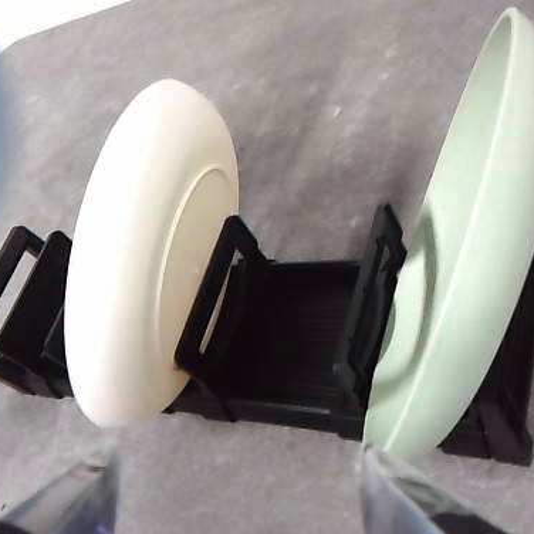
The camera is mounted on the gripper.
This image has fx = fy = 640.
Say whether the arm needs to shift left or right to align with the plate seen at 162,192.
Left.
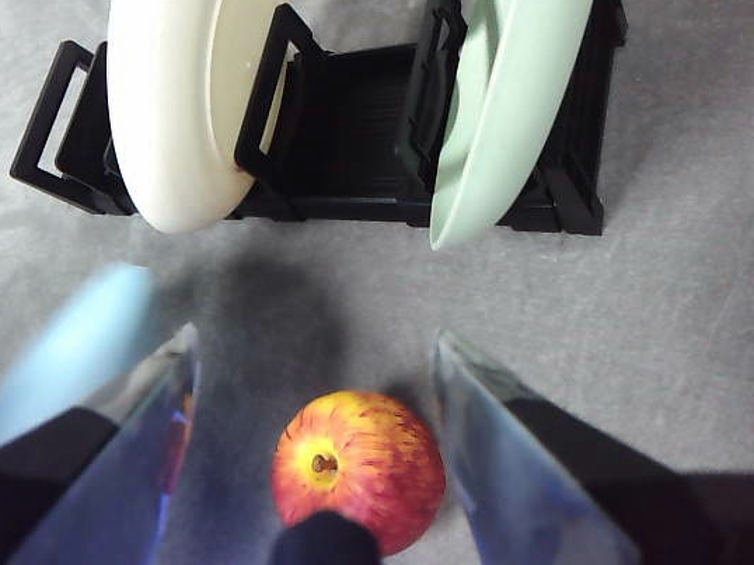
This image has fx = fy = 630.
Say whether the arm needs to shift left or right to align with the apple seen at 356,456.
Right.
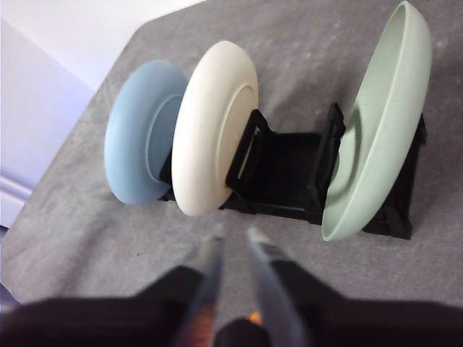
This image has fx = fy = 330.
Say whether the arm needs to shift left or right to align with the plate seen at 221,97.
Left.
